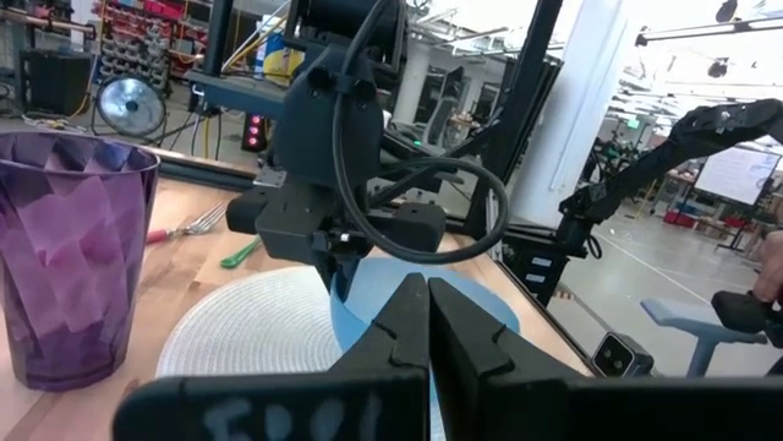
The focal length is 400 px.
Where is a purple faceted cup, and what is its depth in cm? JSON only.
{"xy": [67, 256], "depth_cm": 20.4}
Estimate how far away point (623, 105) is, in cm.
426.0
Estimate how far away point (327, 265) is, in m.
0.270
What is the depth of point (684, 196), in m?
4.073
